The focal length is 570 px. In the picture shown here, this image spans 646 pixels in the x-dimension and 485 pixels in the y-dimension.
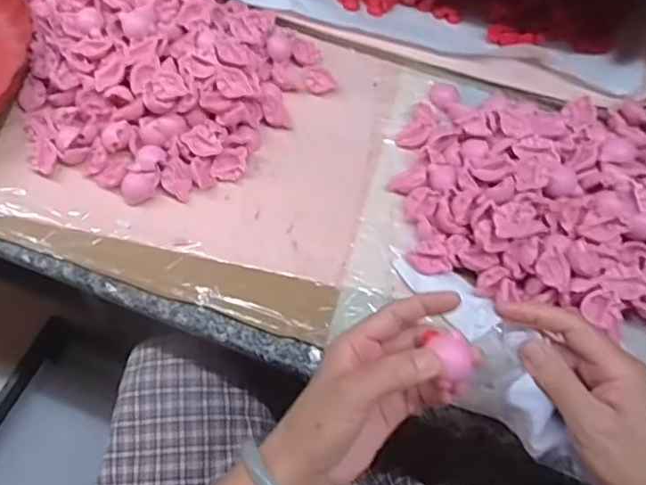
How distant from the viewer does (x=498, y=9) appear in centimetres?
63.1

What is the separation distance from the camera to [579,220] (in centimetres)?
52.2

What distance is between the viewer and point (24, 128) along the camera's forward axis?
1.674 feet

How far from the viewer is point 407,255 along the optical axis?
1.705ft

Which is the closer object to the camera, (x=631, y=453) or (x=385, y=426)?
(x=631, y=453)

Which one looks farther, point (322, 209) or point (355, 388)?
point (322, 209)

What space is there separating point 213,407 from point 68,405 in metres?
0.727

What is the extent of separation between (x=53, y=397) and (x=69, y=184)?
2.559ft

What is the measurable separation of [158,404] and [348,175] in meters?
0.291

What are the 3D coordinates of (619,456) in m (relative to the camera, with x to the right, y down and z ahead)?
(0.169, 0.125, 0.366)

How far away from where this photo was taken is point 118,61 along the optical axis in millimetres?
510

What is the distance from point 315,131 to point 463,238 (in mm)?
177

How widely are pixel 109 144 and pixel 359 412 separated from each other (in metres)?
0.331

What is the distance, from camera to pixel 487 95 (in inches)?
24.51

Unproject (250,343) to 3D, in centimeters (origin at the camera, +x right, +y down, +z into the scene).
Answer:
(-6.3, 8.6, 48.0)

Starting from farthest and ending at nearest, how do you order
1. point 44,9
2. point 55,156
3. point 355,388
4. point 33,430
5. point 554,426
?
point 33,430
point 44,9
point 55,156
point 554,426
point 355,388

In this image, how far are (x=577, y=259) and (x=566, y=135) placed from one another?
14.6 cm

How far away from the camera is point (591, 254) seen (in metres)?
0.516

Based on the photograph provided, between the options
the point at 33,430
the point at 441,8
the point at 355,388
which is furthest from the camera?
the point at 33,430

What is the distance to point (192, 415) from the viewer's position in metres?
0.539

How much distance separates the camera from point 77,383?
44.87 inches

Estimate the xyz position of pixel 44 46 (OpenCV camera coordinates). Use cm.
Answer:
(-28.2, -19.9, 53.6)

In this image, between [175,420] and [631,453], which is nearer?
[631,453]
